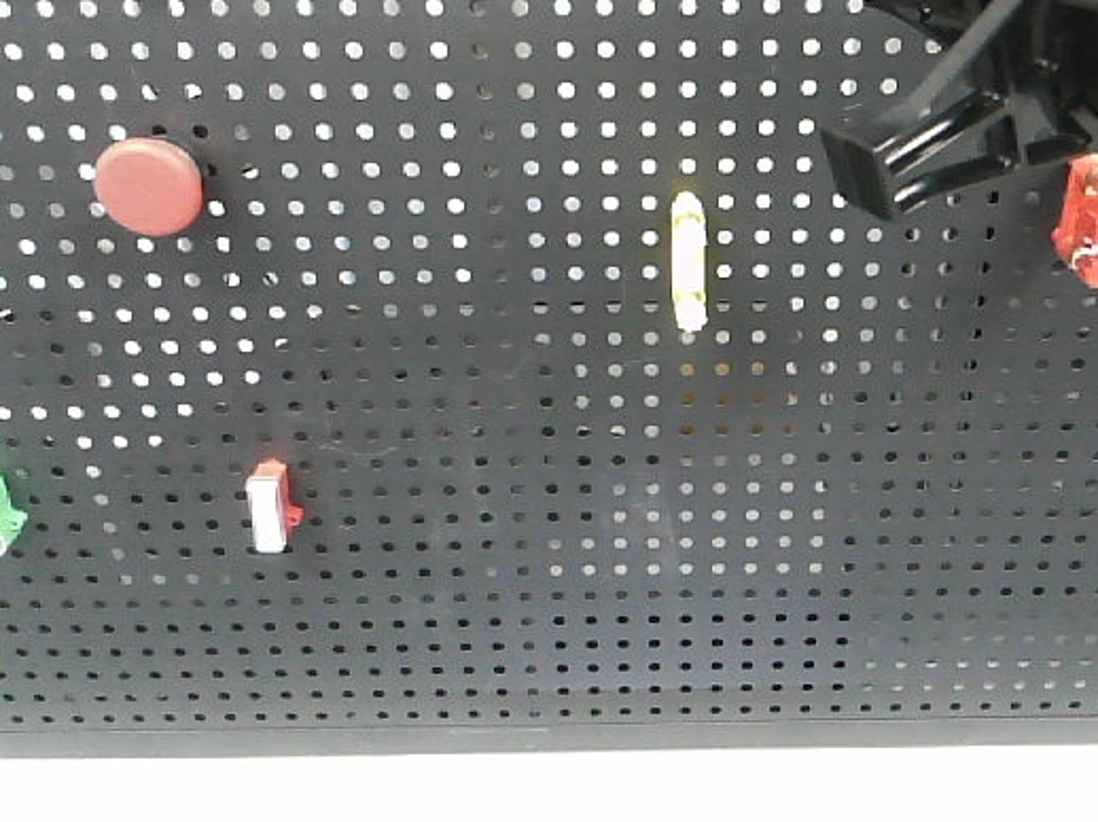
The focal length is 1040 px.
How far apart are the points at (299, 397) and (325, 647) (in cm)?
14.7
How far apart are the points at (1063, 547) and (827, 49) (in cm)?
27.3
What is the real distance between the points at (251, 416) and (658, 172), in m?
0.216
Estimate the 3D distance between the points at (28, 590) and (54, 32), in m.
0.277
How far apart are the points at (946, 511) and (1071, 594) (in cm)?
8.5
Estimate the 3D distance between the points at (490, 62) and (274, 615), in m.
0.303
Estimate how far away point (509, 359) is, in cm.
45.9
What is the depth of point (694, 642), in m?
0.534
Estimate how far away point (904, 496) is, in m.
0.493
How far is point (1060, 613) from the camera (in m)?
0.525
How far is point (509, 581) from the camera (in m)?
0.511
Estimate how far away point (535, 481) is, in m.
0.486
